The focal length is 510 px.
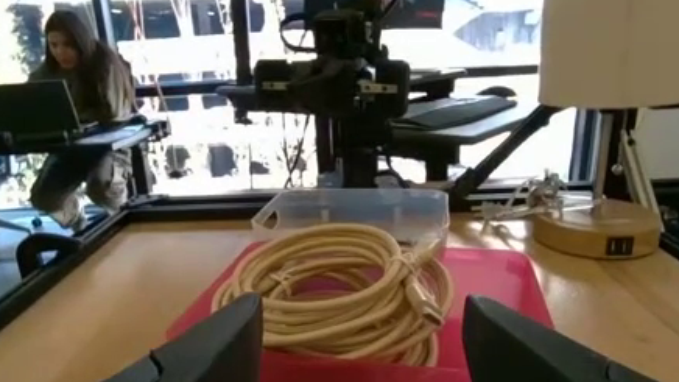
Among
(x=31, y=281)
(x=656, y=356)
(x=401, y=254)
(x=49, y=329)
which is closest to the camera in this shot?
(x=401, y=254)

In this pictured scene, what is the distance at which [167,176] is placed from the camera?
3.249m

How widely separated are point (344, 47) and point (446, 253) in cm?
28.4

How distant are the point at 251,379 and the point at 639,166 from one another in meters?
0.711

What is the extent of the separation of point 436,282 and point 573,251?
315 millimetres

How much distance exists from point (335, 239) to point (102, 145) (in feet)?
5.590

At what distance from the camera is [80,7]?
3.265 m

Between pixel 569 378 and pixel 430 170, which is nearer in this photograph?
pixel 569 378

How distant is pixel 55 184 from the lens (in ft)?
8.016

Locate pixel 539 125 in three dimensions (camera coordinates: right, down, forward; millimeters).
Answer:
(276, -89, 721)

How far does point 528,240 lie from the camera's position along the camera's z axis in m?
0.642

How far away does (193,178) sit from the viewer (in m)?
3.543

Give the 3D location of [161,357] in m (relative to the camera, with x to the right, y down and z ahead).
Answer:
(-0.026, 0.024, 0.071)

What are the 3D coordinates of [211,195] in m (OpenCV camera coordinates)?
(-0.217, 0.009, 0.839)

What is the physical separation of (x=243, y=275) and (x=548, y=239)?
1.356ft

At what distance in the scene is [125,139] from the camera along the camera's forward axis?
6.469 ft

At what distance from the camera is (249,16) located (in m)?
1.429

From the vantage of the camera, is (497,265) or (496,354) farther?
(497,265)

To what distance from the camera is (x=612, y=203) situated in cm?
66.3

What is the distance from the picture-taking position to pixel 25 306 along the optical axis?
20.03 inches

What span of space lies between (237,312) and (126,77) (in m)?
2.978

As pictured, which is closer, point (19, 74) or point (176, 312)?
point (176, 312)

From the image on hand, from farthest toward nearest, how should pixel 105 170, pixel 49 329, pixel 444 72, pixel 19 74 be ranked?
1. pixel 19 74
2. pixel 105 170
3. pixel 444 72
4. pixel 49 329
